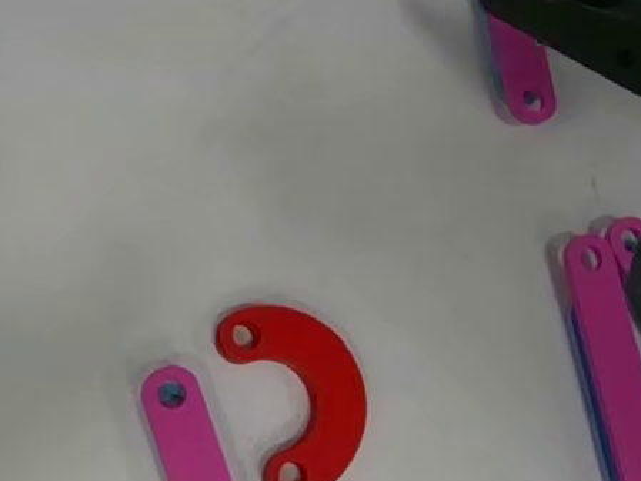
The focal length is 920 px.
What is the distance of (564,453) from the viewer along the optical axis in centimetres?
35.1

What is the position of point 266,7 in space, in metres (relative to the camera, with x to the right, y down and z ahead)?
(-0.022, -0.088, 0.358)

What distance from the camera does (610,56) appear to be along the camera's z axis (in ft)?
1.051

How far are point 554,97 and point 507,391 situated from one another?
11.6cm

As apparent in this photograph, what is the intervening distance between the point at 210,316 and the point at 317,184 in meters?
0.065

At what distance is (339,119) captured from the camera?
0.356 metres

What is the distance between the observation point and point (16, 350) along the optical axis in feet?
0.974

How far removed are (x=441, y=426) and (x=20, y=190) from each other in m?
0.172

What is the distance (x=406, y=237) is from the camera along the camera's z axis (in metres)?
0.352

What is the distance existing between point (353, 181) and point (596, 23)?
9.7 centimetres

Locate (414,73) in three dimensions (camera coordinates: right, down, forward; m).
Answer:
(0.035, -0.064, 0.371)

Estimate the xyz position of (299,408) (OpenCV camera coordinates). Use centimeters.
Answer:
(-0.8, 5.9, 32.3)

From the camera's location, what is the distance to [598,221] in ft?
1.248

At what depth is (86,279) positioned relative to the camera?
31.0 centimetres

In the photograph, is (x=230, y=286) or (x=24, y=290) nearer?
(x=24, y=290)

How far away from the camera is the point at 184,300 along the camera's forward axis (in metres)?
0.319

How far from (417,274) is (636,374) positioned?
8.9 cm

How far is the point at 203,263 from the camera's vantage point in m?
0.325

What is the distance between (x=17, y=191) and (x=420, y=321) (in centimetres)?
15.2
